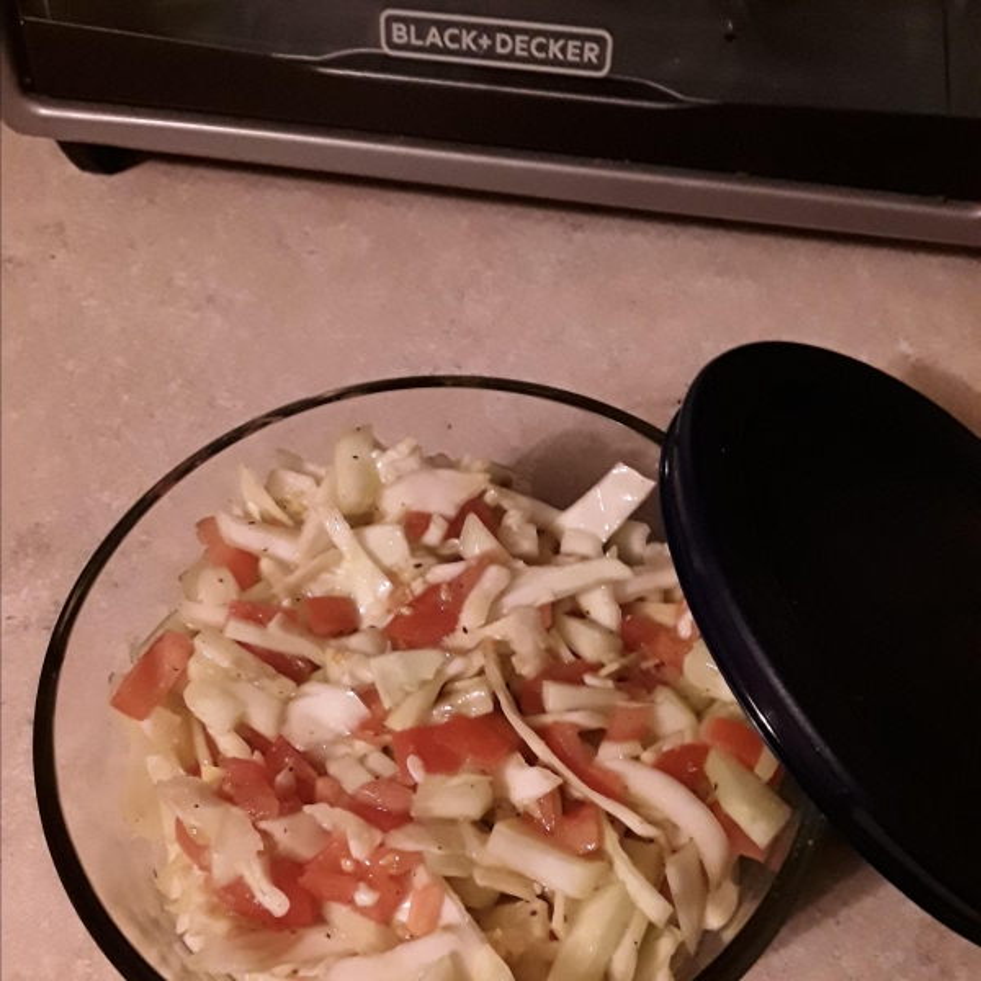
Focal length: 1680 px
[INFO] the diced tomato at (456, 744) distance to camera: 38.3cm
[INFO] the spot at pixel (353, 133) range from camera: 47.2cm
[INFO] the spot at pixel (765, 118) distance from lens: 43.7cm
